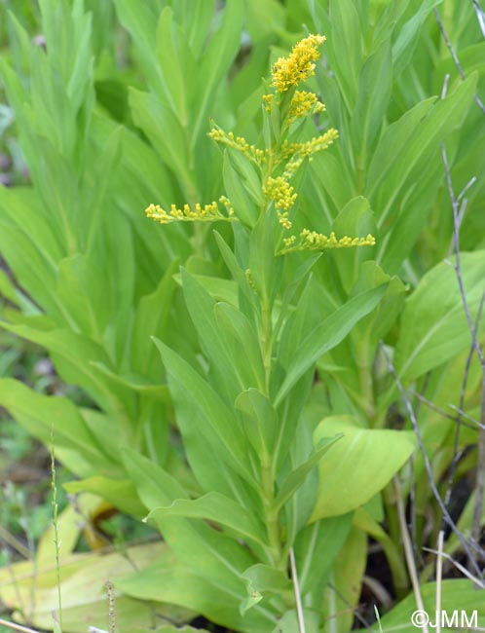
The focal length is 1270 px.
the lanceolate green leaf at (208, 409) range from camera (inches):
27
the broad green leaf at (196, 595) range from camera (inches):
30
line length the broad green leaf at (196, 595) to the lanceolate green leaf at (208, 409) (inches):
6
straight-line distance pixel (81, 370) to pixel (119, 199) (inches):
5
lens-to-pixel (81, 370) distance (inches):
32
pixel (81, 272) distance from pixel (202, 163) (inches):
4
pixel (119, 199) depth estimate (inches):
33
